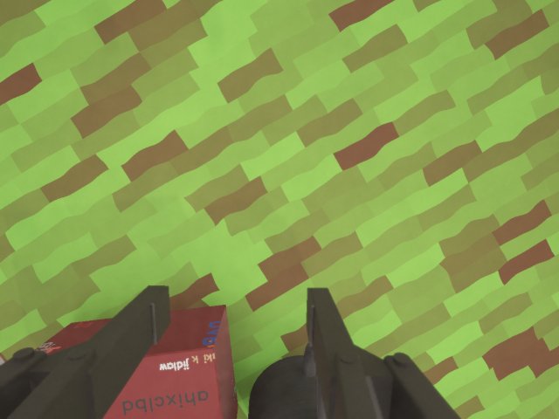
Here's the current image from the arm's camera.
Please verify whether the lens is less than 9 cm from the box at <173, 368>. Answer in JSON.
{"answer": false}
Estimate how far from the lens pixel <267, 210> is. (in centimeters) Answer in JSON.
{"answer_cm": 23.8}
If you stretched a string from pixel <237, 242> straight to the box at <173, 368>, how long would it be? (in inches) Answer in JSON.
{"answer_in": 3.8}
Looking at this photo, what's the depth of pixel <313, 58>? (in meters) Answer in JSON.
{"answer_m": 0.229}
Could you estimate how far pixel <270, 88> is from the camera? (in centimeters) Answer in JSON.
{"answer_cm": 22.9}
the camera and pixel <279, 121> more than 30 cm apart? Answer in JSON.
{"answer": false}
